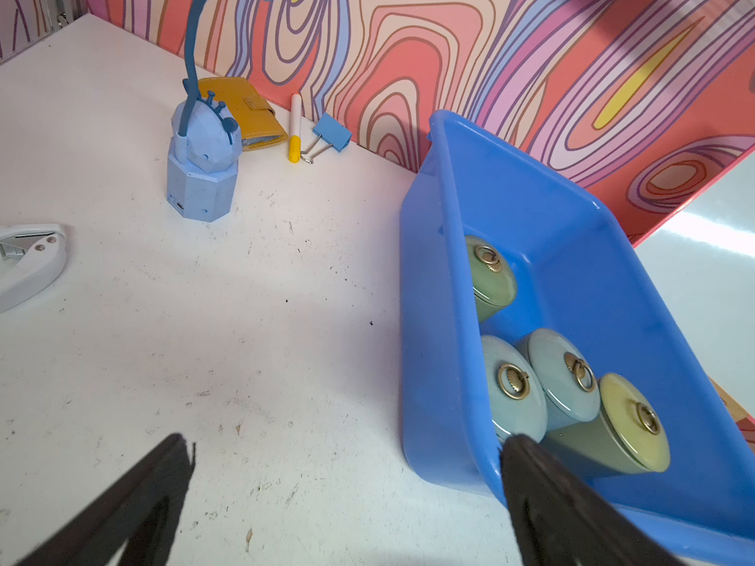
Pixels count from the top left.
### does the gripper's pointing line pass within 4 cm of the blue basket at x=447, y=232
No

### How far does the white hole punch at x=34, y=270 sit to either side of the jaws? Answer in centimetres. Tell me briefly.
About 20.8 cm to the left, I think.

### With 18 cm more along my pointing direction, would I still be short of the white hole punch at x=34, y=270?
No

